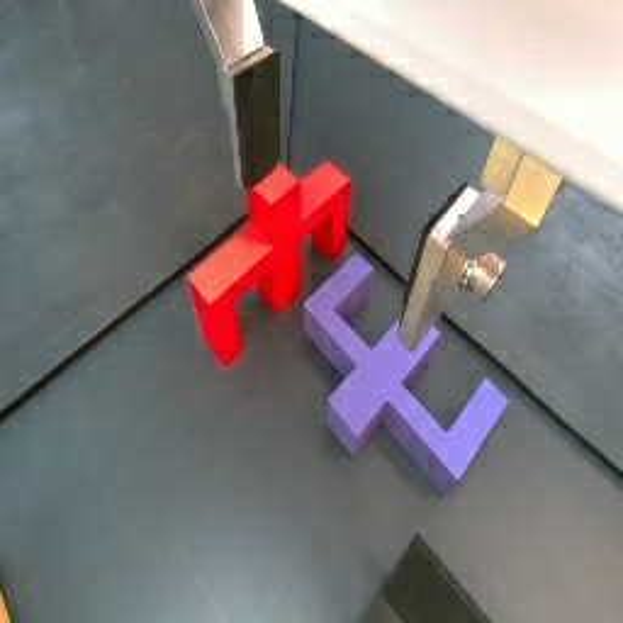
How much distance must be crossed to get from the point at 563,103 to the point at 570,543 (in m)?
0.295

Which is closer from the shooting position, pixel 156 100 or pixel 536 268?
pixel 536 268

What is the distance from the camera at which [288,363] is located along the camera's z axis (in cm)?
33.4

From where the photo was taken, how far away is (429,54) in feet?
0.233

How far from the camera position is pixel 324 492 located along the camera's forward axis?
28.4 cm

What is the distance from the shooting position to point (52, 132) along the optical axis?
30.6 centimetres

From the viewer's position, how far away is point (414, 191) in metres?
0.365

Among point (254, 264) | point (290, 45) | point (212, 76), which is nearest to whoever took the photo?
point (254, 264)

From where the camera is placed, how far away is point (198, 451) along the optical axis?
29.8cm

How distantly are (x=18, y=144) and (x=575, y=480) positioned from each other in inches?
18.58

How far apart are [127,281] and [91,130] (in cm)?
10.1

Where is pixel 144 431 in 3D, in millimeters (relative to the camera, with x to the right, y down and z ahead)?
(-128, 71, 305)

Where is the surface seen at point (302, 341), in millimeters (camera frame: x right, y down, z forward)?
(-1, 19, 345)

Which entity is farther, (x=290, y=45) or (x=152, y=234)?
(x=290, y=45)

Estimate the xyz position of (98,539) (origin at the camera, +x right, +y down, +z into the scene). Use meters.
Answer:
(-0.146, 0.120, 0.268)

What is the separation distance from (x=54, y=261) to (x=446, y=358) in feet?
1.117

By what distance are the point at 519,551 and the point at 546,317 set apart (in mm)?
139

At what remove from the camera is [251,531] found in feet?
0.889

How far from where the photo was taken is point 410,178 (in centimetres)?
36.7

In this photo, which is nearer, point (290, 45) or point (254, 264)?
point (254, 264)

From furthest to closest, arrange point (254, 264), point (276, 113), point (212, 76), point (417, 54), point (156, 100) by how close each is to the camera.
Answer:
point (212, 76) > point (156, 100) > point (254, 264) > point (276, 113) > point (417, 54)

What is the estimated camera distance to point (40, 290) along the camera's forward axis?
0.309 m

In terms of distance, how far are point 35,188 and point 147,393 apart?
0.152 m
